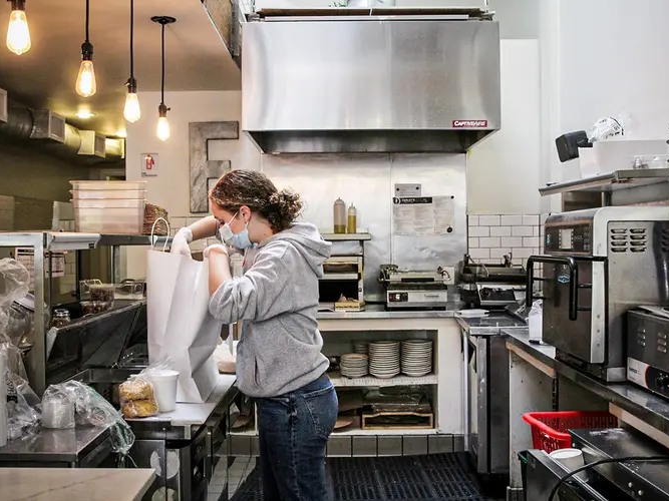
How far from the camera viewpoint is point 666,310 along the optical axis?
2254mm

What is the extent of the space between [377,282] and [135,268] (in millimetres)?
2017

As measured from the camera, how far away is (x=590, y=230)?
2437mm

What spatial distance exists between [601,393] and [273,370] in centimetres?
123

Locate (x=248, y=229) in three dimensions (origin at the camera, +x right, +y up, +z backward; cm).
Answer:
(-32, 8, -237)

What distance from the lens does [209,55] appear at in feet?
14.7

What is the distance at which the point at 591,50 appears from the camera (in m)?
4.37

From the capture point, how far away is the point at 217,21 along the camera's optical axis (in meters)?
4.11

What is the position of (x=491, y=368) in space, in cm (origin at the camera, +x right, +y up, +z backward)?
(97, -72, -396)

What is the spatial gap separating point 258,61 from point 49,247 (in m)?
2.66

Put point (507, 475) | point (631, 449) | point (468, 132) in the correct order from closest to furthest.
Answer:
point (631, 449), point (507, 475), point (468, 132)

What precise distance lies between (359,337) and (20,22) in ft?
10.7

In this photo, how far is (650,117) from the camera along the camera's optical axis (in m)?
3.57

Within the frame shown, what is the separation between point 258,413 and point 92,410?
568 mm

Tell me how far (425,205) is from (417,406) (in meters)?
1.56

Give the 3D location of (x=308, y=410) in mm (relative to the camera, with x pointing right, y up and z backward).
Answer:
(-91, -560, -2253)

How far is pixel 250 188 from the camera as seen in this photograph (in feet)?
7.60

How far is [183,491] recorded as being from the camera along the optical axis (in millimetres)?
2143

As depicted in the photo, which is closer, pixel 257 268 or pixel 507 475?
pixel 257 268

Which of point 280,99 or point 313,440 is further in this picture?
point 280,99

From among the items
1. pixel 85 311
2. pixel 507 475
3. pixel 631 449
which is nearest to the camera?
pixel 631 449

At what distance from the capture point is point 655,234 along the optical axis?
7.83ft

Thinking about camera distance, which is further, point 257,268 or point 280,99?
point 280,99
